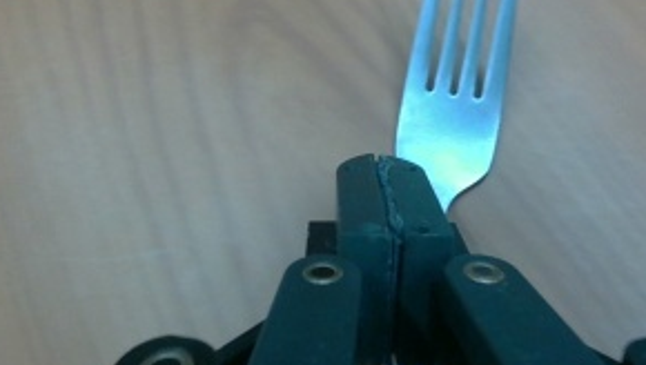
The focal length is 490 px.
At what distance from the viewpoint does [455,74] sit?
12.6 centimetres

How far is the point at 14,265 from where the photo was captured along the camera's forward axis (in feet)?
0.406

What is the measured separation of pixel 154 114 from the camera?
0.133m

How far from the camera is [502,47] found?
12.5 centimetres

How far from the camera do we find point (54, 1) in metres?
0.151

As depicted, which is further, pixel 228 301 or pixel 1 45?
pixel 1 45

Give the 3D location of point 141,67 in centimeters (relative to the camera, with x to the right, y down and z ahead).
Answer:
(-5.2, -3.3, 13.8)

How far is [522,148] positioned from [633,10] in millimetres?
51

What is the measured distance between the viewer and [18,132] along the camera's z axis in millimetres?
137

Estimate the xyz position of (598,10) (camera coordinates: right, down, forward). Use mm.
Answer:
(74, -46, 125)

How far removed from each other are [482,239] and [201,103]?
0.263 ft

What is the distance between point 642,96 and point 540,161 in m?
0.031

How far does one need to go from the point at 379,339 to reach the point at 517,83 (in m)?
0.078

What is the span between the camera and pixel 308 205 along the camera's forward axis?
0.387 feet

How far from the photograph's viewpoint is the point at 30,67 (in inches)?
5.66

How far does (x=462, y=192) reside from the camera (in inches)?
4.43

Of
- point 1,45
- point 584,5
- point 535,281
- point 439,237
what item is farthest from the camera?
point 1,45

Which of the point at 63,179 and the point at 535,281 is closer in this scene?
the point at 535,281

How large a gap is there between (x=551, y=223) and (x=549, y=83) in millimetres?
37

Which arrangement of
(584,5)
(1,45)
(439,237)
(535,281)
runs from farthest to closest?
(1,45) > (584,5) > (535,281) > (439,237)

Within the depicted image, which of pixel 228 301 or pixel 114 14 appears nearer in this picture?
pixel 228 301

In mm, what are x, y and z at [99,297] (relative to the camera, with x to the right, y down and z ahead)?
(-54, 27, 118)

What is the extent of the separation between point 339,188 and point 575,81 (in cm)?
7.3
